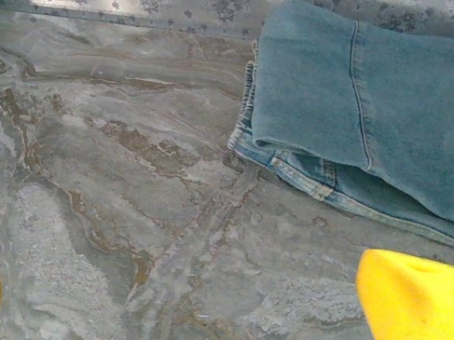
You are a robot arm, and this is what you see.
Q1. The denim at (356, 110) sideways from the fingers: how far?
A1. right: 182 mm

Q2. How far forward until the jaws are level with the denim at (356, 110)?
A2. 267 mm

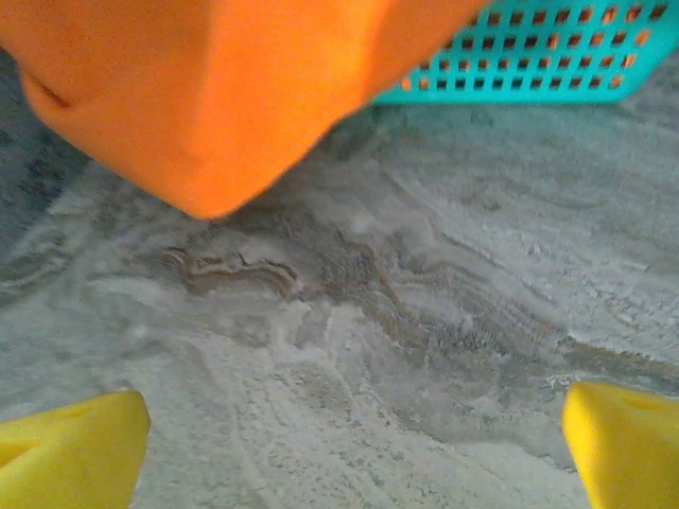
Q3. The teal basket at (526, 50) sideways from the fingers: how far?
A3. right: 92 mm

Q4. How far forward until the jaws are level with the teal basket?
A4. 174 mm

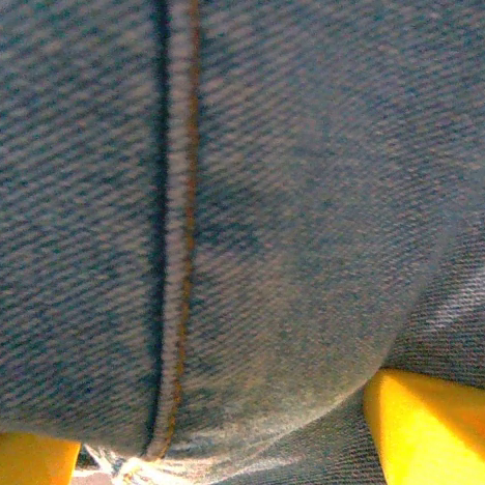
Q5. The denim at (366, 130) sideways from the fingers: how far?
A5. right: 20 mm

